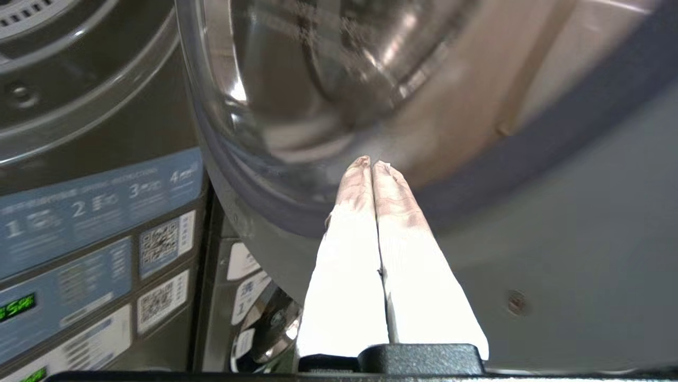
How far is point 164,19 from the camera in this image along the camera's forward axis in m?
0.410

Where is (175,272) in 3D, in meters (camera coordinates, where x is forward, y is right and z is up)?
(0.629, -0.292, -0.140)

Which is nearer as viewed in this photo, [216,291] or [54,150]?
[54,150]

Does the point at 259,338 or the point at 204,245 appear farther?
the point at 259,338

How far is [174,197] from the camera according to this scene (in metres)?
0.538

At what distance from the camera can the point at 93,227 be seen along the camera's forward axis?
0.431 metres

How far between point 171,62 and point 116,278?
312 mm

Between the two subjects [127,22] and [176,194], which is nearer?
[127,22]

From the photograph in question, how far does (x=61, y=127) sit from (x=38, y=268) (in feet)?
0.537

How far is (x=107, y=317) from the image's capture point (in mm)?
519

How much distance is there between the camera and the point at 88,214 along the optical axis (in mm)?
417

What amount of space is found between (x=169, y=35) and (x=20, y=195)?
0.235m

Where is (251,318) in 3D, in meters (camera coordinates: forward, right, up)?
(0.953, -0.234, -0.335)

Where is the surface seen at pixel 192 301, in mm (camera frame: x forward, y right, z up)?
(728, -304, -221)

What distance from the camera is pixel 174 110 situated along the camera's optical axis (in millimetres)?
469

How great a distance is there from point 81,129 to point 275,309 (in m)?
0.843

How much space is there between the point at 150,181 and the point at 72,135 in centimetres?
12.3

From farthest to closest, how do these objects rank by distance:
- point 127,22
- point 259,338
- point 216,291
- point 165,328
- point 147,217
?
1. point 259,338
2. point 216,291
3. point 165,328
4. point 147,217
5. point 127,22

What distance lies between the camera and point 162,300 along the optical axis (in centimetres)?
62.7

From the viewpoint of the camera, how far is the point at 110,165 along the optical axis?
0.417m

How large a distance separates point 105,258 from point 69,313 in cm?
8.0

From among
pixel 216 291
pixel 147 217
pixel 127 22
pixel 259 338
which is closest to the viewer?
pixel 127 22

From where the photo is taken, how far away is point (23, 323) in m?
0.404
